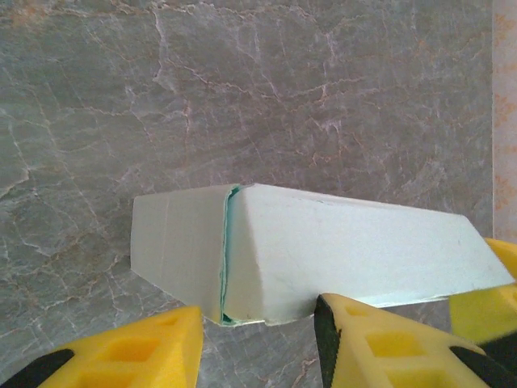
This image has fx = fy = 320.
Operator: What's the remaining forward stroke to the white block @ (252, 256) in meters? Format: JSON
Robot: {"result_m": 0.005}
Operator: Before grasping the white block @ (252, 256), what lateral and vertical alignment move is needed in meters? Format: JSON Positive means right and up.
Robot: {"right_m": -0.002, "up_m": 0.016}
